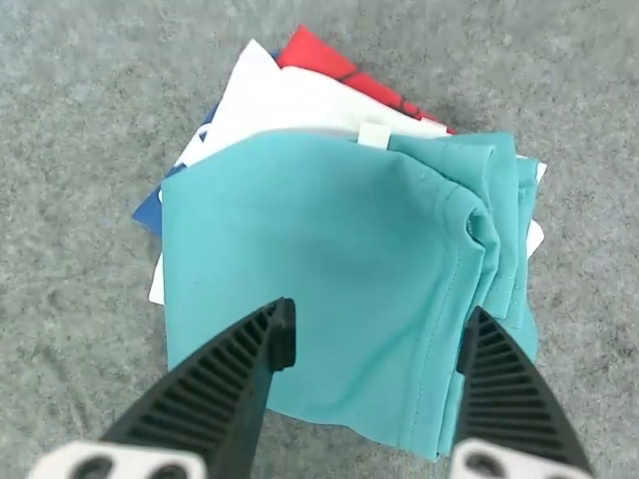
[INFO] the surface at (592, 162) → the surface at (249, 173) length: 23.9 centimeters.
[INFO] depth to the surface at (242, 257): 20.7 centimeters.
[INFO] which farther the surface at (592, 162) or the teal shirt at (329, 289): The surface at (592, 162).
[INFO] the teal shirt at (329, 289) / the surface at (242, 257) distance: 4.3 centimeters.
[INFO] the surface at (577, 224) depth value: 29.7 centimeters.
